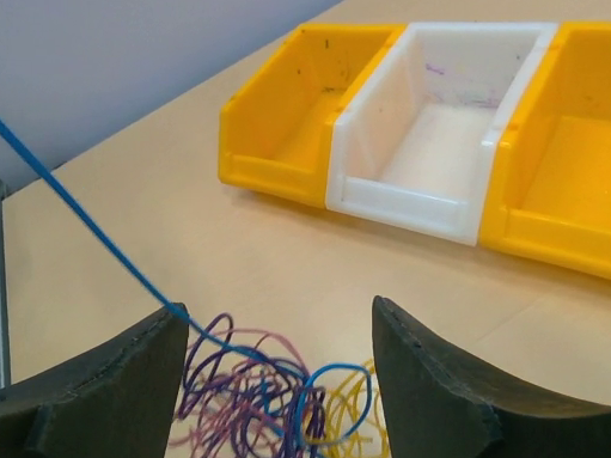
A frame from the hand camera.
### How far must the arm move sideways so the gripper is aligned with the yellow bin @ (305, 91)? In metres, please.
0.018 metres right

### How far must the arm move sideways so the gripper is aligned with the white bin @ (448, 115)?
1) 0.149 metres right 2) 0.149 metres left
1

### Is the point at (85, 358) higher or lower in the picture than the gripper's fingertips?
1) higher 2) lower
2

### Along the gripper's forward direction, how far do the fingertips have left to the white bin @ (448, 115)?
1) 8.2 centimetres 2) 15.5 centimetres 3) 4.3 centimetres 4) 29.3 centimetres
4

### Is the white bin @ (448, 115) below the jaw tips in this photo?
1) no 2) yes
1

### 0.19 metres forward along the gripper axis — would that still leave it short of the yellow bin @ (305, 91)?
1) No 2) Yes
2

